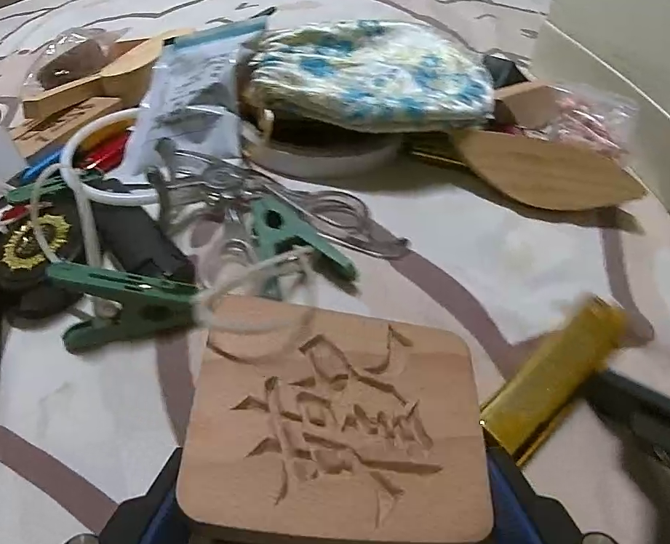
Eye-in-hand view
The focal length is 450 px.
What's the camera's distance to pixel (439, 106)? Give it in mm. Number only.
178
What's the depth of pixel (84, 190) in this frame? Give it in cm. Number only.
16.8
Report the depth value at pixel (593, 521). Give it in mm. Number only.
99
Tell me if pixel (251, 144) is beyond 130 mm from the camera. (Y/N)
Y
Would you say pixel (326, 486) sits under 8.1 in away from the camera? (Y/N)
Y
